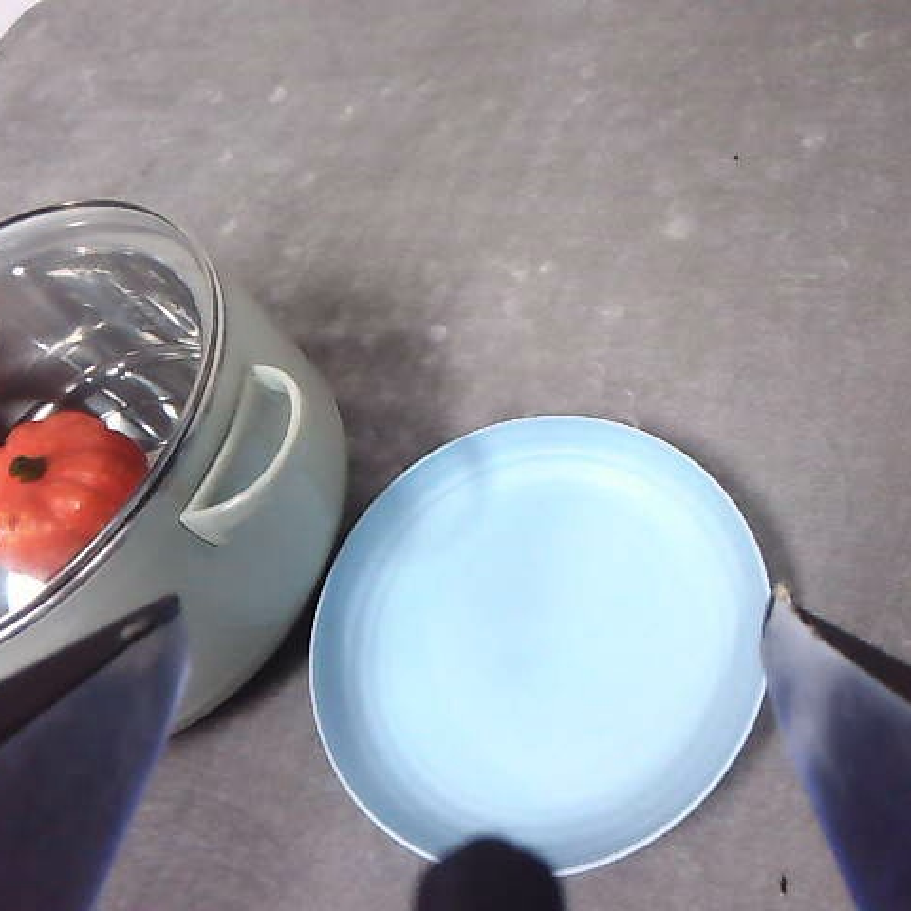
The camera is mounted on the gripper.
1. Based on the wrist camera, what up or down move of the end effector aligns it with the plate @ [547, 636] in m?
0.140 meters down
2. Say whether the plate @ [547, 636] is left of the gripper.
no
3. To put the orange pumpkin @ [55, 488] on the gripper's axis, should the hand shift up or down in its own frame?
down
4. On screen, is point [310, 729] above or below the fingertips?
below
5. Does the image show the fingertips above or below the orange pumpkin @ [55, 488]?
below
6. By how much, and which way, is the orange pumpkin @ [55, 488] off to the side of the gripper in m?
0.182 meters left
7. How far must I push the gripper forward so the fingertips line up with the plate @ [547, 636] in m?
0.208 meters
